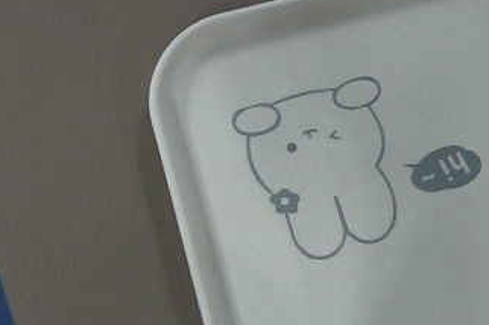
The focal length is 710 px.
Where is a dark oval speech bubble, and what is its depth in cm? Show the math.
Location: (448, 169)
Opposite edges: (414, 182), (477, 156)
Apparent size = √((477 - 414)² + (182 - 156)²) = 68 px
True size ≈ 2.8 cm
Distance from the camera = focal length · true size / apparent size = 710 · 2.8 / 68 = 29.2 cm
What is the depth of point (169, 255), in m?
0.260
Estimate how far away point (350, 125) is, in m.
0.277
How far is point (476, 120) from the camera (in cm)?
28.2
